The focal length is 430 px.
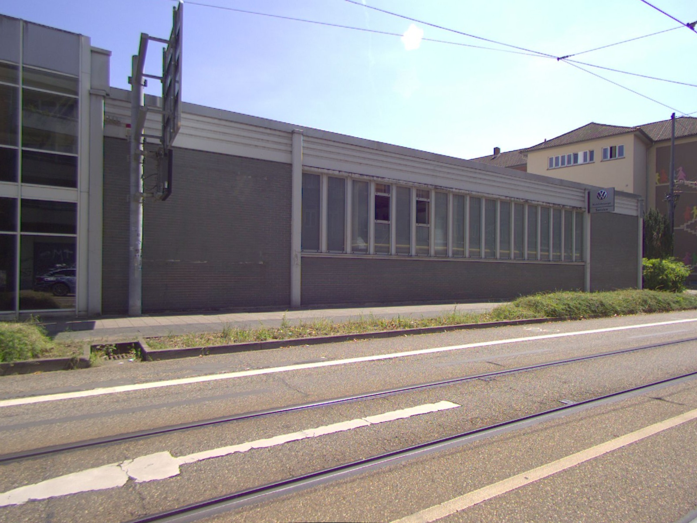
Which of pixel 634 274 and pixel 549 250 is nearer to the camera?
pixel 549 250

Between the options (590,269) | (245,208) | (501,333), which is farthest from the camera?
(590,269)

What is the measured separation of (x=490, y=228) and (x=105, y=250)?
15607 mm

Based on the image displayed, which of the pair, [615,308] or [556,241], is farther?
[556,241]

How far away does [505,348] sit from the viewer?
8105mm

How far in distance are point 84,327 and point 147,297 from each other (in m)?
2.74

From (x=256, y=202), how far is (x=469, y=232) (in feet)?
32.8

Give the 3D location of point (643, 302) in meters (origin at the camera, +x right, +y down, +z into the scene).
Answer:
(11.08, 1.48, 16.51)

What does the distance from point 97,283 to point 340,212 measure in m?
8.05

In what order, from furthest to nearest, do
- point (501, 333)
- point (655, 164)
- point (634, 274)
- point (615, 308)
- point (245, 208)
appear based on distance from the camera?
1. point (655, 164)
2. point (634, 274)
3. point (615, 308)
4. point (245, 208)
5. point (501, 333)

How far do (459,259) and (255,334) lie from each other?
12.1 m

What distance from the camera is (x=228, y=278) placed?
13.1 metres

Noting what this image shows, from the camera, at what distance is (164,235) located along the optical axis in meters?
12.1

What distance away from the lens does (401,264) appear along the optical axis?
16.9 metres

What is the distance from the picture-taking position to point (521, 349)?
25.8ft

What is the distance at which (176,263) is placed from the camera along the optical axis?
1225 centimetres

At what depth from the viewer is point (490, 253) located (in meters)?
19.9

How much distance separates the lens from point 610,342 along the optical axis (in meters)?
8.90

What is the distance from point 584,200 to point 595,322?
46.3 ft

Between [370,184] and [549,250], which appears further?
[549,250]

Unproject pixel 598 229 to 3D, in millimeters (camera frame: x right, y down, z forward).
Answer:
(14236, -1764, 25019)

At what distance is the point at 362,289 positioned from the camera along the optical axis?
15.9 m

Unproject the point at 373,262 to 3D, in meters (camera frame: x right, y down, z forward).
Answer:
(0.95, 0.02, 16.19)
